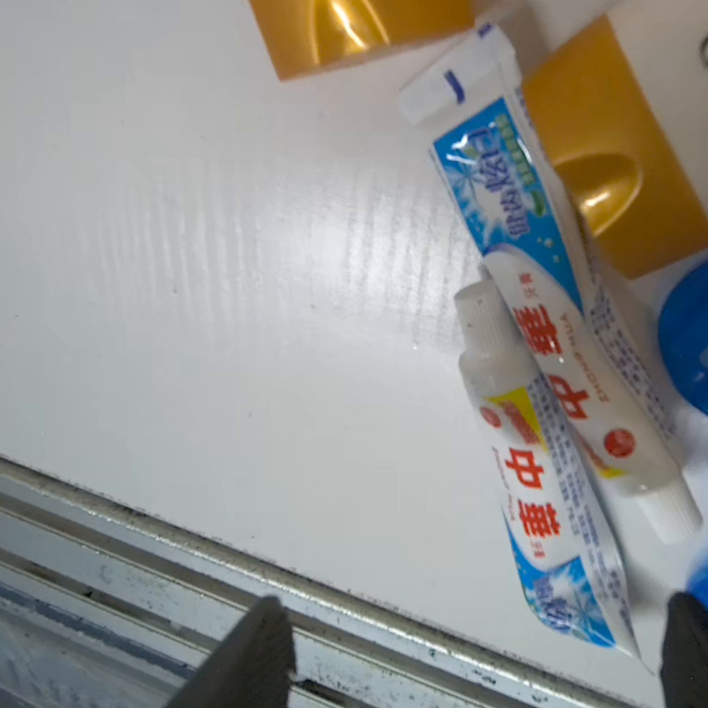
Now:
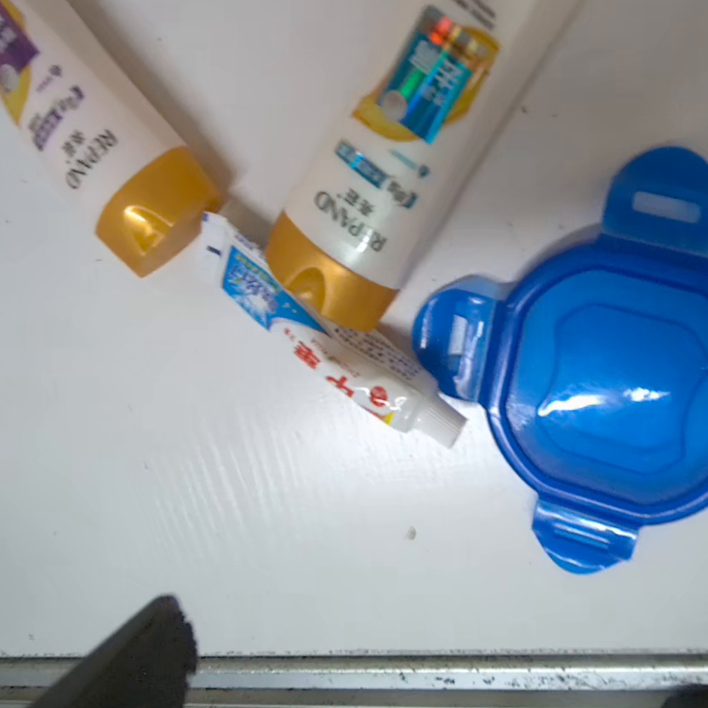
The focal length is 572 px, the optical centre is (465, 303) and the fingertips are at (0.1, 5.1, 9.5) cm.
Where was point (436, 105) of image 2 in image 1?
out of view
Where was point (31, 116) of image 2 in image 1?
out of view
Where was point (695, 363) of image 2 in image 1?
out of view
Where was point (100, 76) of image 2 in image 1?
out of view
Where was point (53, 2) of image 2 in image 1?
out of view
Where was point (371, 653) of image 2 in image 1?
[401, 612]
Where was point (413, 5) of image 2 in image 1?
out of view
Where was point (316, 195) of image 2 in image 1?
out of view
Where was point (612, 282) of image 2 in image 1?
out of view
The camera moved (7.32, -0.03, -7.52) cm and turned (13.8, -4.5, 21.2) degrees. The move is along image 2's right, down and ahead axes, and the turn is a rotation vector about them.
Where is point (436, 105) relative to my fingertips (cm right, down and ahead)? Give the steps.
In image 1: out of view, so can't triangulate
Depth by eye ≈ 15.3 cm
Right of the camera ≈ -0.8 cm
Down from the camera ≈ -4.9 cm
From the fingertips = (right, down, depth) − fingertips = (-0.8, -4.9, 15.3) − (0.1, 5.1, 9.5) = (-0.9, -10.0, 5.8) cm
Would the fingertips close on that exact spot? no
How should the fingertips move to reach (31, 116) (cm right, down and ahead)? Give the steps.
In image 1: out of view, so can't triangulate
Depth by eye ≈ 18.1 cm
Right of the camera ≈ -13.8 cm
Down from the camera ≈ -5.5 cm
From the fingertips = (right, down, depth) − fingertips = (-13.8, -5.5, 18.1) − (0.1, 5.1, 9.5) = (-13.9, -10.6, 8.6) cm
Would the fingertips close on that exact spot? no
